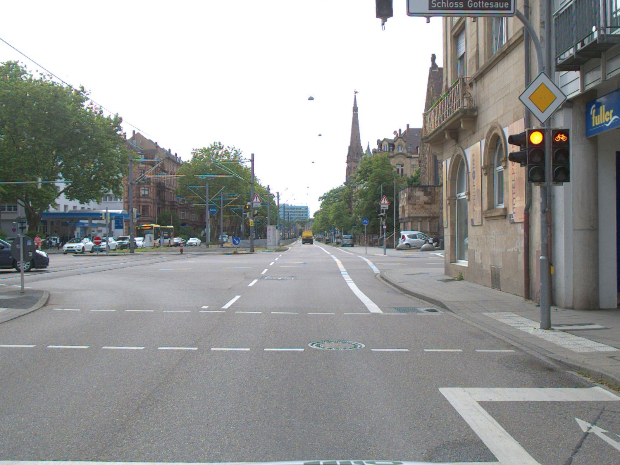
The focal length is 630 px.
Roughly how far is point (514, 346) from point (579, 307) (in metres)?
4.44

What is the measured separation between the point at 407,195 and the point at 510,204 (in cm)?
5778

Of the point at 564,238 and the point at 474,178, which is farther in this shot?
the point at 474,178

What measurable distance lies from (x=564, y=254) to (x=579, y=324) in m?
2.38

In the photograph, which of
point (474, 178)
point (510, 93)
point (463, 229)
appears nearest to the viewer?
point (510, 93)

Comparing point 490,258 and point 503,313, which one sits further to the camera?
point 490,258

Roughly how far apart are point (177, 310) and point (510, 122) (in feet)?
28.6

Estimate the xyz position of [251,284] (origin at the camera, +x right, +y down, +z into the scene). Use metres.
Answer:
(-1.80, 1.52, 19.42)

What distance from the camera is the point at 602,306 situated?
1211cm

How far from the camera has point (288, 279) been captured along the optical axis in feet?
71.4

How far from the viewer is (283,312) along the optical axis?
12257mm

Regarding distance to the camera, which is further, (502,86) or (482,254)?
(482,254)

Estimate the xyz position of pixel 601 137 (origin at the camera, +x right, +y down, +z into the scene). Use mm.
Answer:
(5755, -1788, 12237)

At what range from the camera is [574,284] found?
12.2 m

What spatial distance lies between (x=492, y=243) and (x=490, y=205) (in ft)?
3.20

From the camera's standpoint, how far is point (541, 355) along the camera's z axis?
779cm

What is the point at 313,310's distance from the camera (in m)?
12.7

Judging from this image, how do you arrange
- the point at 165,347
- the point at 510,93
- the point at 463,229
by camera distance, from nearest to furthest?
1. the point at 165,347
2. the point at 510,93
3. the point at 463,229

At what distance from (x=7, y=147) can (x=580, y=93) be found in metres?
67.6

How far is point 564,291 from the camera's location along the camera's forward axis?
40.4 ft

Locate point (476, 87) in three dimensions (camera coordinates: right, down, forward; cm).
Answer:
(471, -391, 1761)

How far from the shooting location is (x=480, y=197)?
56.9 ft

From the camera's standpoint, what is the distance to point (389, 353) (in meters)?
7.91
